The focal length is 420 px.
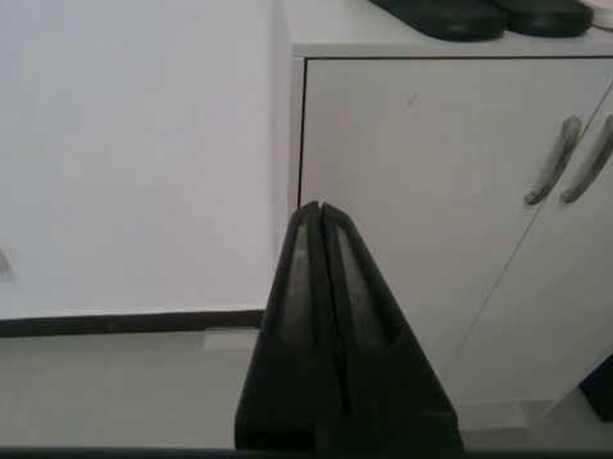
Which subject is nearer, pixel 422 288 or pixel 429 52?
pixel 429 52

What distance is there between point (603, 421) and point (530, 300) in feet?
1.722

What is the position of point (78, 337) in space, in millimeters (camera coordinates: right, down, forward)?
(-463, 219, 808)

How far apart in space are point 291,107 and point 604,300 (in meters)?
0.453

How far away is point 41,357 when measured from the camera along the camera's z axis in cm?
77.4

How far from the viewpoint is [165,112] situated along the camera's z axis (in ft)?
1.764

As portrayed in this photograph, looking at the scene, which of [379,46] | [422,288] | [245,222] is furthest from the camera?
[245,222]

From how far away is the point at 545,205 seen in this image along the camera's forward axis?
1.255ft

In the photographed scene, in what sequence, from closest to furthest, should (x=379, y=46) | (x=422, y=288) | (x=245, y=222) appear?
(x=379, y=46), (x=422, y=288), (x=245, y=222)

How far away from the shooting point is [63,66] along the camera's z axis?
0.486 metres

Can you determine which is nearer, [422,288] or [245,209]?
[422,288]

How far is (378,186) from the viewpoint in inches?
13.34

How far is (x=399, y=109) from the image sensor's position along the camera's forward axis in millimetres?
294

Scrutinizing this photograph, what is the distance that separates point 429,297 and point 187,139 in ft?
1.230

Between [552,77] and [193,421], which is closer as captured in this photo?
[552,77]

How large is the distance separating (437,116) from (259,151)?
0.329 m

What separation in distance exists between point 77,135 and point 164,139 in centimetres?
11.5

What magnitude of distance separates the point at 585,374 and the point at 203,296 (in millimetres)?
640

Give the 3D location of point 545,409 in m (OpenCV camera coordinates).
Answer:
(0.405, 0.307, 0.714)

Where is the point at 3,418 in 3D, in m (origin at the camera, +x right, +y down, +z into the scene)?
(-0.539, 0.337, 0.696)

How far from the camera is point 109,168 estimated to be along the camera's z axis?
22.93 inches

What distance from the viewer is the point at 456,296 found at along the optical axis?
0.462 m

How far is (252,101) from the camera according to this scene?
538 millimetres
